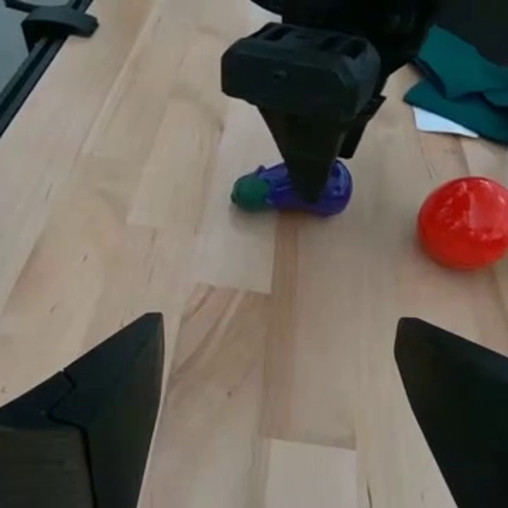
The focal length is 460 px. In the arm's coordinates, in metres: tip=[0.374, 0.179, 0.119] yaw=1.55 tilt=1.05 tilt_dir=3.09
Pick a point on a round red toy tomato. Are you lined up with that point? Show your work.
Round red toy tomato: pixel (469, 223)
Spot straight below the gripper: (242, 474)
Error right in the picture ≈ 0.125 m
Error up in the picture ≈ 0.123 m
Picture right, in the arm's axes = (cos(yaw), sin(yaw)) = (cos(1.55), sin(1.55)) = (0.021, 1.000)
Picture up, in the arm's axes = (-sin(yaw), cos(yaw)) = (-1.000, 0.021)
Move = error right * picture right + error up * picture up = 0.125 * (0.021, 1.000) + 0.123 * (-1.000, 0.021) = (-0.120, 0.128) m
Target = tip + move = (0.374, 0.179) + (-0.120, 0.128) = (0.254, 0.307) m
Distance to move = sqrt((-0.120)^2 + 0.128^2) = 0.175 m
Lined up (within 0.02 m)? 0.175 >= 0.02, so no
